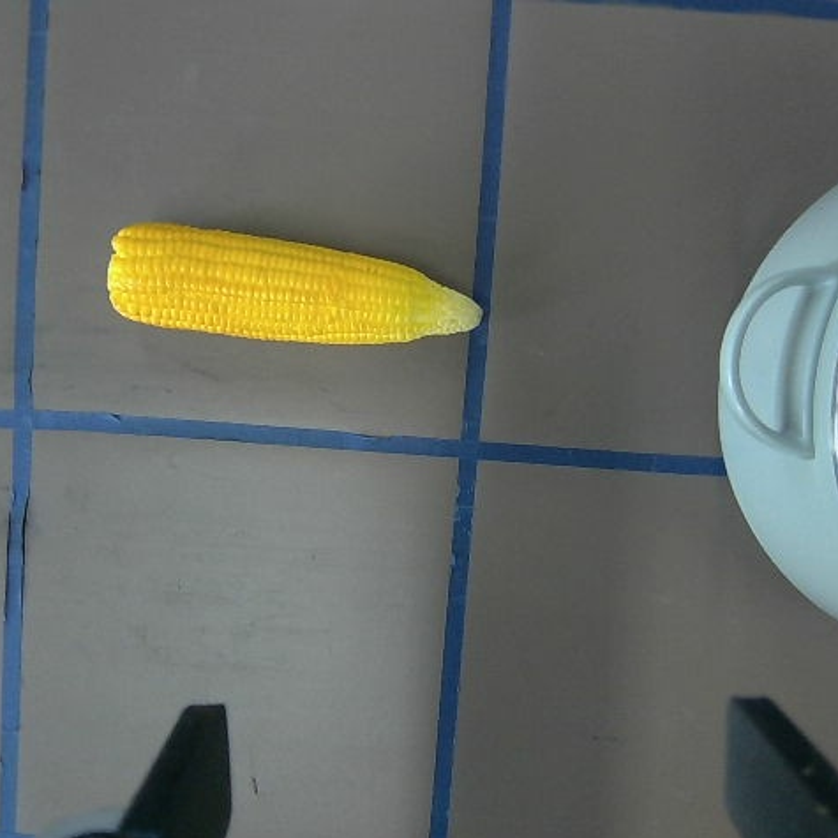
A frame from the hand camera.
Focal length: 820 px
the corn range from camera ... 38.1 cm
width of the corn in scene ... 4.4 cm
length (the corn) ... 17.9 cm
